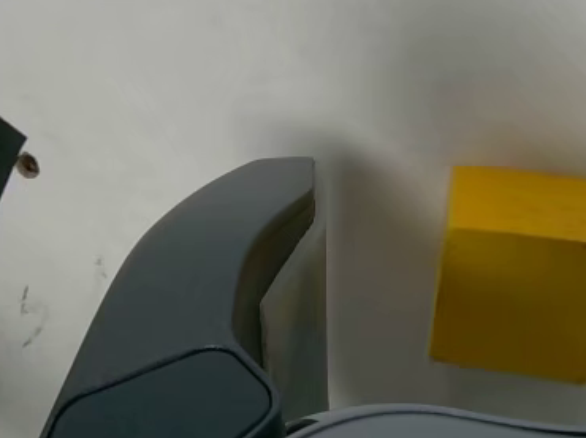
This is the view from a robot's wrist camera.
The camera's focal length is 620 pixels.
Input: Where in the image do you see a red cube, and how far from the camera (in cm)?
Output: Not in frame
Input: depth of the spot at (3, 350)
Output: 25.5 centimetres
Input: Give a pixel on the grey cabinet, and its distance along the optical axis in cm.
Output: Not visible
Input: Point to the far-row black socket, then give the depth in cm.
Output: Not found
